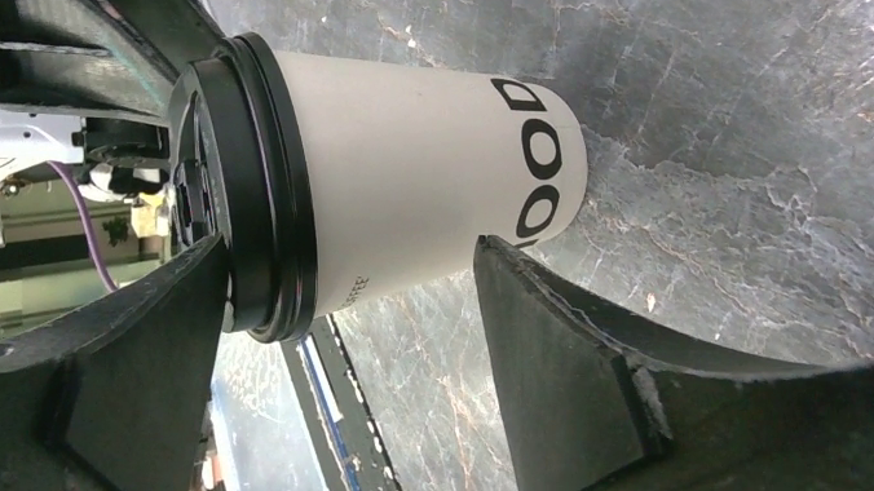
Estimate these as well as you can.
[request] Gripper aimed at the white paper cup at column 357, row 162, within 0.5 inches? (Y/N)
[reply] N
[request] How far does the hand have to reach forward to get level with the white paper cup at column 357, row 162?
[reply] 0.01 metres
